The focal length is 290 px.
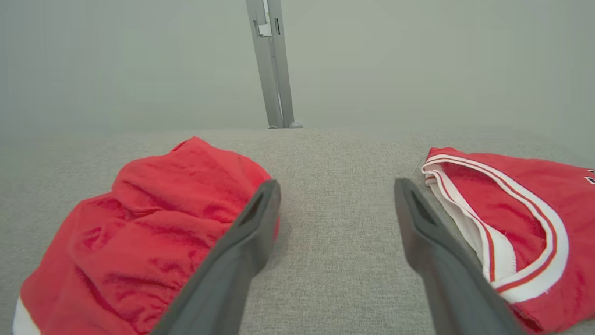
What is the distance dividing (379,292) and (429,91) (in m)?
0.60

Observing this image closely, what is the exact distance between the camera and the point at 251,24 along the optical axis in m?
0.64

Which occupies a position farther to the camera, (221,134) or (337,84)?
(337,84)

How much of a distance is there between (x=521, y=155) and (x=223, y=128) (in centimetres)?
66.8

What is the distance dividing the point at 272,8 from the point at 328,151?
0.42m

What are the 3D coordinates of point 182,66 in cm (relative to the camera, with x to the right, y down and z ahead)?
(-27.5, -24.2, 70.5)

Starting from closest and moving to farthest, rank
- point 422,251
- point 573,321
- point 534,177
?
point 422,251 → point 573,321 → point 534,177

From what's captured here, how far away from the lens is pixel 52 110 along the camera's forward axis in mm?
815

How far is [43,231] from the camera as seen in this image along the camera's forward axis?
0.975 feet

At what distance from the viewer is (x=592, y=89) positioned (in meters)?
0.61

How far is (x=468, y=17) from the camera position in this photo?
22.36 inches

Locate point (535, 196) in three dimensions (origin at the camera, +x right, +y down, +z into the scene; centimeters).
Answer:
(20.8, 2.6, 22.7)

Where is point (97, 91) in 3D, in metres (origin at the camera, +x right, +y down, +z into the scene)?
(-0.513, -0.196, 0.765)

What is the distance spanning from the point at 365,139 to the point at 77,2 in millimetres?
721

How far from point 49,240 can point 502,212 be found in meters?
0.42

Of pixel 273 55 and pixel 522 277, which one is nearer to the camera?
pixel 522 277

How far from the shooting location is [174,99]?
0.75 metres

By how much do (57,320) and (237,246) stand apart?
17.3 cm

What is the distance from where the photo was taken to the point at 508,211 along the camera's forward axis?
0.748 feet

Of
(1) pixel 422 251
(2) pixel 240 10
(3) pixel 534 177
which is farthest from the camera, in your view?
(2) pixel 240 10

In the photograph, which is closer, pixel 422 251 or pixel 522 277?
pixel 422 251

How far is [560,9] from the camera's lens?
0.53 m

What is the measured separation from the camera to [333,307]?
0.20 meters
